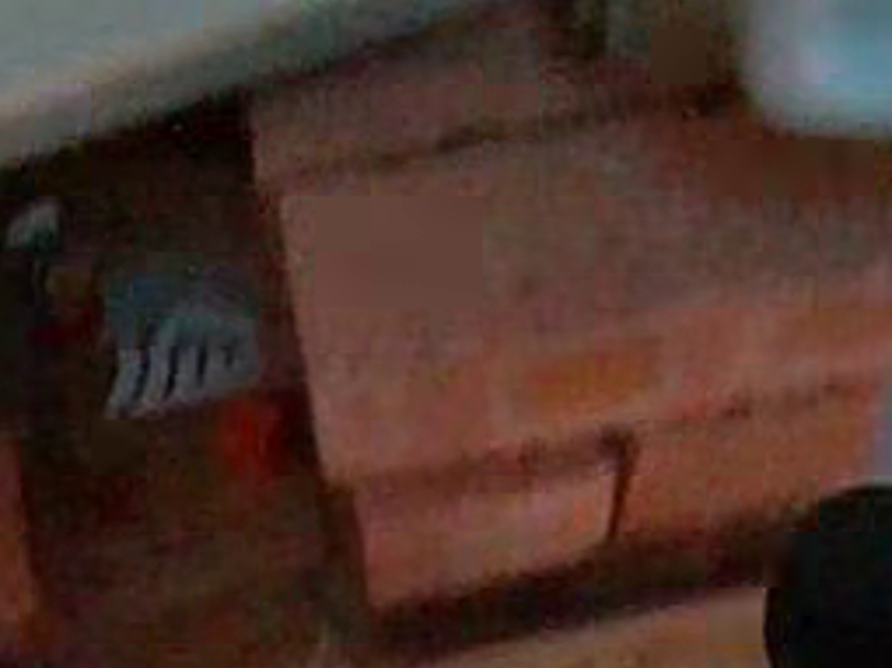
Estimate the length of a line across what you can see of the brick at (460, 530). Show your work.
Real size ≈ 9.0 cm
Edge pixels: (362, 548), (613, 503)
Size in pixels = √((613 − 362)² + (548 − 503)²) = 255 px
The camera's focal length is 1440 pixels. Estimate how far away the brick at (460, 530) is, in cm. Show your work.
Distance from the camera = focal length × real size ÷ size in pixels = 1440 × 9.0 ÷ 255 = 50.8 cm
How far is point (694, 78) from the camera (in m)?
0.463
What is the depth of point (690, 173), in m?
0.452
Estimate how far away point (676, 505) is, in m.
0.514
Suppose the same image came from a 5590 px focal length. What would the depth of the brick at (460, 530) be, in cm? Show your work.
Distance from the camera = focal length × real size ÷ size in pixels = 5590 × 9.0 ÷ 255 = 197.3 cm
